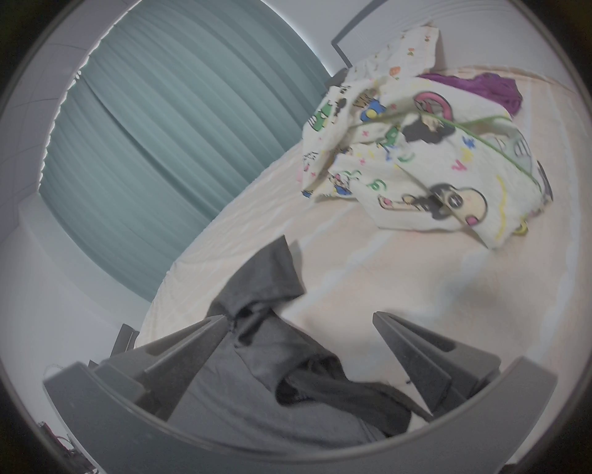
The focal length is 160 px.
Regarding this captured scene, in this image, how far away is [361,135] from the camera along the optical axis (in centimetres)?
17.0

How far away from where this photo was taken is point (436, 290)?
0.274 feet

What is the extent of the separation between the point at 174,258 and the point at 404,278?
6.479 ft

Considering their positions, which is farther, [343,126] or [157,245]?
[157,245]

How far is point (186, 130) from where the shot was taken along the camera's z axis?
96.6 centimetres

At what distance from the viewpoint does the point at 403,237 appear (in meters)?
0.126

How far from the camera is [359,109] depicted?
155mm

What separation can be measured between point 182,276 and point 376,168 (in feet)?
2.449

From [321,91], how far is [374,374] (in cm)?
167.7

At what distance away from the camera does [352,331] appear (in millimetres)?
104

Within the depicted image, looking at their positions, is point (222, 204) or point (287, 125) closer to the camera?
point (287, 125)

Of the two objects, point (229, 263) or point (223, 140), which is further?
point (223, 140)

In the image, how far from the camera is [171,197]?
1182 millimetres

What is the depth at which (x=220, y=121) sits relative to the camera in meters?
1.007

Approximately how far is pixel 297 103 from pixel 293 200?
1.266 m

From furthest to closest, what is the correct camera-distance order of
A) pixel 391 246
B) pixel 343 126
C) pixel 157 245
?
1. pixel 157 245
2. pixel 343 126
3. pixel 391 246

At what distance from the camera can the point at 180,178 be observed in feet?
3.715

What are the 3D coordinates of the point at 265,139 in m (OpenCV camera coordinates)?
(-0.246, -0.795, 1.168)

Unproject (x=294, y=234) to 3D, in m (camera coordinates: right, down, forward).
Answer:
(-0.002, -0.005, 0.242)

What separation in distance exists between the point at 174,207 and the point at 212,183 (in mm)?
440

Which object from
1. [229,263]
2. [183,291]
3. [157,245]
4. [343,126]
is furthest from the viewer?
[157,245]

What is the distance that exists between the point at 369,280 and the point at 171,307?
1.994ft

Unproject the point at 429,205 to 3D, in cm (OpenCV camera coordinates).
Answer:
(10.5, -2.5, 10.2)
